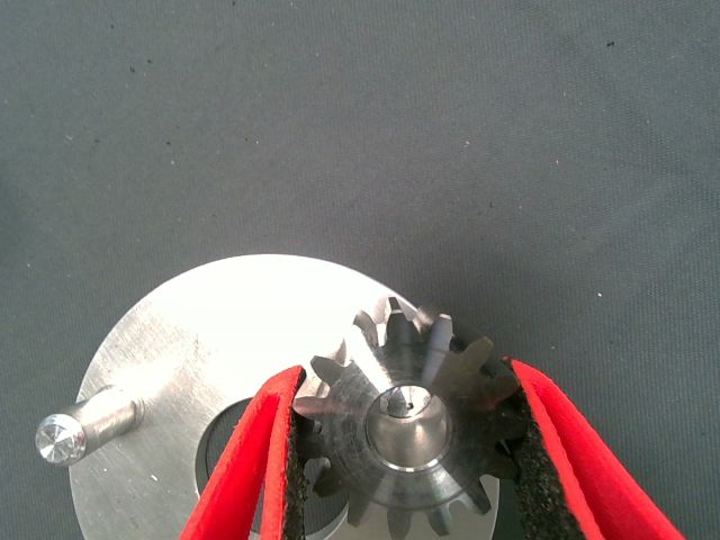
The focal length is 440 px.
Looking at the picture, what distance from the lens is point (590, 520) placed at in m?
0.061

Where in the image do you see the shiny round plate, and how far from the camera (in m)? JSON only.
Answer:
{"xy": [213, 326], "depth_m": 0.130}

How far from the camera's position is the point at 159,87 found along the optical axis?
0.440 ft

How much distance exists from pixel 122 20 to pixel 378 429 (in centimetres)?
14.4

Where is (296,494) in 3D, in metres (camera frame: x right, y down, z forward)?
(-0.011, 0.037, 0.073)

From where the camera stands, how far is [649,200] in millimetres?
124

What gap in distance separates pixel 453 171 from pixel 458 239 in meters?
0.020

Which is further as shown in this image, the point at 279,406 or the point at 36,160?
the point at 36,160

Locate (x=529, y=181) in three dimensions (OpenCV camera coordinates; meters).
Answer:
(0.049, -0.028, 0.127)

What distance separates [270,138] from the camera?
0.434 feet

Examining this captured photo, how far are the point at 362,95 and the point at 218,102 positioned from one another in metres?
0.045

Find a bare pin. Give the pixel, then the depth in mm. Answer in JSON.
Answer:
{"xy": [83, 425], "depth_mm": 113}

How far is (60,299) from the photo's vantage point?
14.2cm

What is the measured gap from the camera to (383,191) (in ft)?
0.429

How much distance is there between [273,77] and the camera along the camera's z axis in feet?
0.429

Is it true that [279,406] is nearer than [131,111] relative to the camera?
Yes

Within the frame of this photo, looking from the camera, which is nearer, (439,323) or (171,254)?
(439,323)

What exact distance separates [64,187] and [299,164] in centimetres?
7.8

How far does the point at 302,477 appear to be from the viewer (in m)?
0.080

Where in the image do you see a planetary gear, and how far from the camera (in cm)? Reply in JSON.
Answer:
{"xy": [407, 423], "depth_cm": 7.8}
